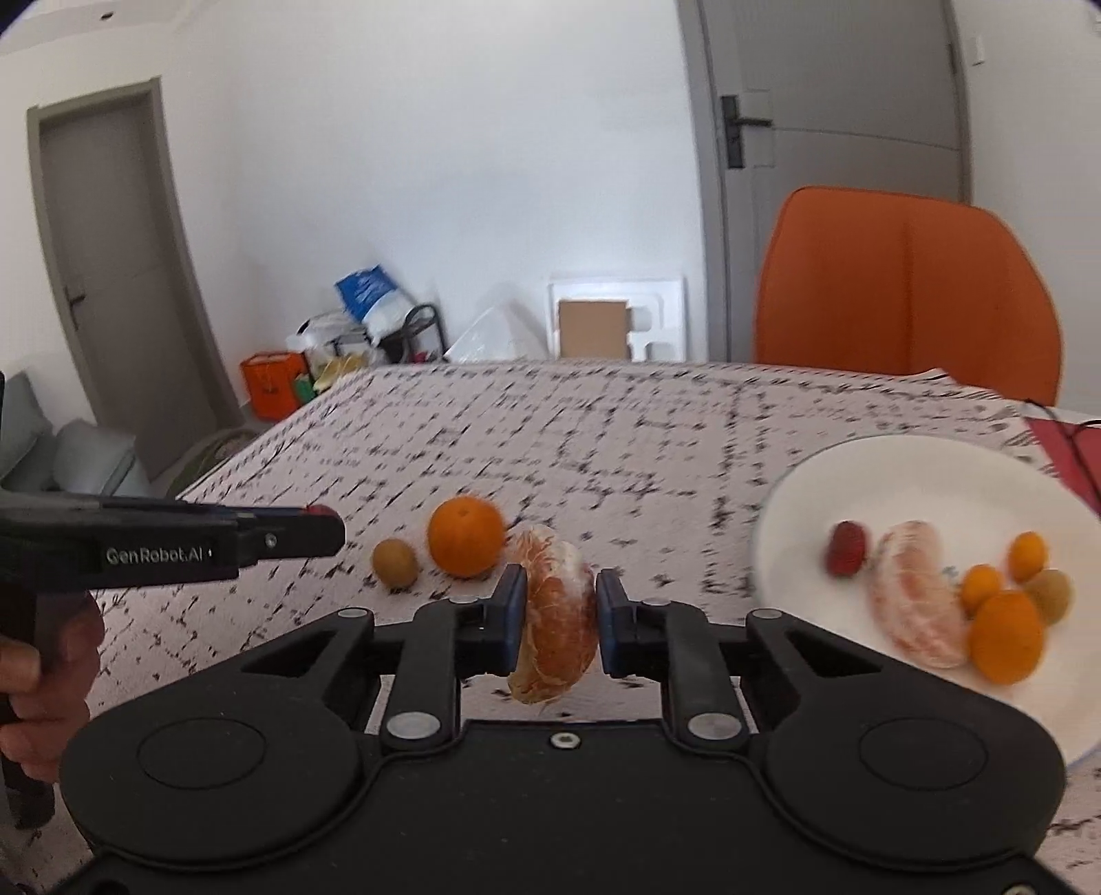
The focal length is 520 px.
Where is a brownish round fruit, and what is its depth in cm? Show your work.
Position in the image: (396, 564)
Edge pixels: (385, 539), (405, 588)
Size in pixels = √((405 - 385)² + (588 - 539)²) = 53 px
Actual size ≈ 2.7 cm
Depth = focal length · actual size / size in pixels = 520 · 2.7 / 53 = 26.5 cm
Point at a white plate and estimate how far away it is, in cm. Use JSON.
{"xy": [980, 495], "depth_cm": 21.2}
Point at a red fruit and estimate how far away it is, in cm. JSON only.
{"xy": [846, 551], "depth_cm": 20.4}
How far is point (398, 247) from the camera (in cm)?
182.8
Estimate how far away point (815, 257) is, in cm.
55.7
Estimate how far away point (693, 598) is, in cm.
22.5
